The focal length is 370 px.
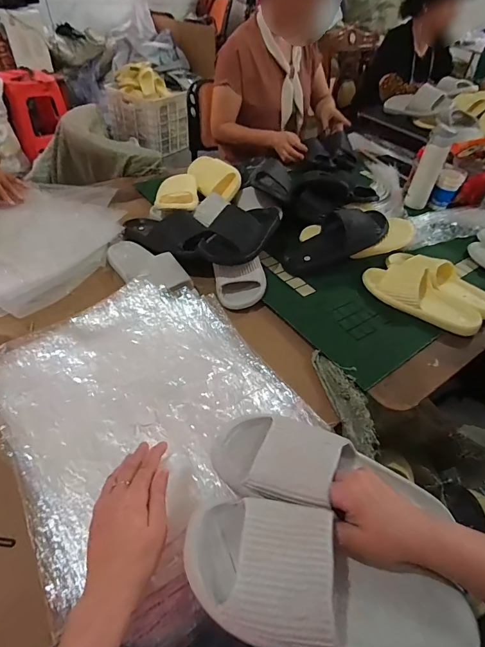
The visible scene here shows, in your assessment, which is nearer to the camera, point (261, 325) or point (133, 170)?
point (261, 325)

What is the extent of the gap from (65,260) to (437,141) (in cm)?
99.2

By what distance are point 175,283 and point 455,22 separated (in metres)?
1.827

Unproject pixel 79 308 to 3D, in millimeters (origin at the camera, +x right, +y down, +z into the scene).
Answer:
(-314, -28, 728)

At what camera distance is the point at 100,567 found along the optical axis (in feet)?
1.123

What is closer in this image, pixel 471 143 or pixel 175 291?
pixel 175 291

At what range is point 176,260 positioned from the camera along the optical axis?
782mm

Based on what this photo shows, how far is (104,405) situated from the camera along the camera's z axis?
544 millimetres

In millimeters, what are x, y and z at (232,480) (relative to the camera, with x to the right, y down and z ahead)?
(-12, 178, 419)

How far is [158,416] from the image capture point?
0.536 metres

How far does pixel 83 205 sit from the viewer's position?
0.933m

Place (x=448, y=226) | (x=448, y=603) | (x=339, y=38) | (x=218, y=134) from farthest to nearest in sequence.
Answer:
(x=339, y=38) > (x=218, y=134) > (x=448, y=226) > (x=448, y=603)

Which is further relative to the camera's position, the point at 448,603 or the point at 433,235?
the point at 433,235

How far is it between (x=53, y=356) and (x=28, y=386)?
0.057 metres

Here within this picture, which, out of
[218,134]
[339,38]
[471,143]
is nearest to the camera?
[471,143]

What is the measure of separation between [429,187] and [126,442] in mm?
1102

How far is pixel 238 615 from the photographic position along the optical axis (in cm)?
32.1

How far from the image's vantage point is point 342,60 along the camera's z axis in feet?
6.645

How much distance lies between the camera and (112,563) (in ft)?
1.123

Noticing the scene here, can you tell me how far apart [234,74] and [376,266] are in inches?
35.12

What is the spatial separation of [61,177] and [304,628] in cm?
145.4

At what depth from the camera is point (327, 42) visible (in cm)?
200.4

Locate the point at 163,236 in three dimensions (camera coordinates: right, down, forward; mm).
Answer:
(-175, -192, 832)
